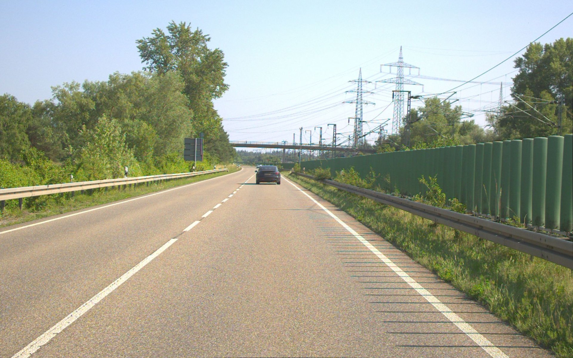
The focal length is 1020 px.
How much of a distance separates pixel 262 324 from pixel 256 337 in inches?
25.2

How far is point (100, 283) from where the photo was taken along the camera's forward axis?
12.7 m

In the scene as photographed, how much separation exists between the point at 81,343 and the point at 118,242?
412 inches

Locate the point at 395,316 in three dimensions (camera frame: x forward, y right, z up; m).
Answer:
(10.28, 1.11, -1.40)

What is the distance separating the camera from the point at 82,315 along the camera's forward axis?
32.7 feet

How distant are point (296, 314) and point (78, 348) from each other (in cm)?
279

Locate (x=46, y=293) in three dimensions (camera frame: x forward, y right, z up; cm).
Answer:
(1166, -272, -134)

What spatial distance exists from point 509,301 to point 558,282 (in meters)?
1.16

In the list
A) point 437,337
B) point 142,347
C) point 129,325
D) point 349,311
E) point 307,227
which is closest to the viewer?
point 142,347

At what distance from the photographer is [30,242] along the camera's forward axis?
61.8 feet

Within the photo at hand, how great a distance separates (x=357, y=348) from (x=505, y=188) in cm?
856

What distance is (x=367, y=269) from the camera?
579 inches

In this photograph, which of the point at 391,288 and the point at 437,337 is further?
the point at 391,288

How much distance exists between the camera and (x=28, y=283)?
12593 mm

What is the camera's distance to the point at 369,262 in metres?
15.8

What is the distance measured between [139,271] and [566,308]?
20.6 ft

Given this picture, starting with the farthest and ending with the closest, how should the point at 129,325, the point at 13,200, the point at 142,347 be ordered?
the point at 13,200
the point at 129,325
the point at 142,347

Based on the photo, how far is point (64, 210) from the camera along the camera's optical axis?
3012 centimetres

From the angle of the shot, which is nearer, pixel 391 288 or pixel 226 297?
pixel 226 297

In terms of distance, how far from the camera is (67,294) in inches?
455

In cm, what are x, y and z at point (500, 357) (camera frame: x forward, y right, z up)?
(812, 171, -144)

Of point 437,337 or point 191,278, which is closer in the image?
point 437,337

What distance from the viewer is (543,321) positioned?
928cm
